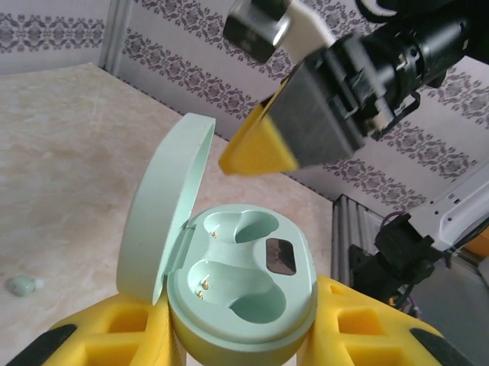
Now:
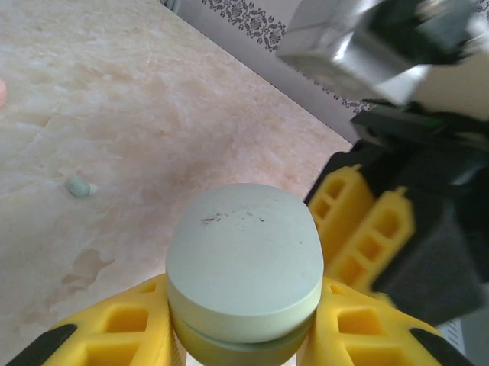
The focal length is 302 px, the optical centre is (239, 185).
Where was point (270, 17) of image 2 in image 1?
[207, 73]
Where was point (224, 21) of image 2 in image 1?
[163, 79]
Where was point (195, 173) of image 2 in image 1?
hidden
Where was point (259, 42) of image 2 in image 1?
[199, 96]
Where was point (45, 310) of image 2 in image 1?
out of view
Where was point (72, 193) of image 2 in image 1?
[16, 293]
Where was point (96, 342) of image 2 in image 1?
on the gripper
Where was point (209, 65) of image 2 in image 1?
[153, 125]
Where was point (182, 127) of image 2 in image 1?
[131, 196]
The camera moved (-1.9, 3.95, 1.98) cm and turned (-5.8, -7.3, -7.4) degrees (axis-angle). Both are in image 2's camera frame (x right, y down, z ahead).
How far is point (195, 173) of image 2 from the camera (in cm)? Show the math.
Match in image 1: hidden, so can't triangulate
Depth: about 40.4 cm
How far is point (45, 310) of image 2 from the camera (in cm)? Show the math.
Match in image 1: out of view, so can't triangulate
Depth: about 23.1 cm
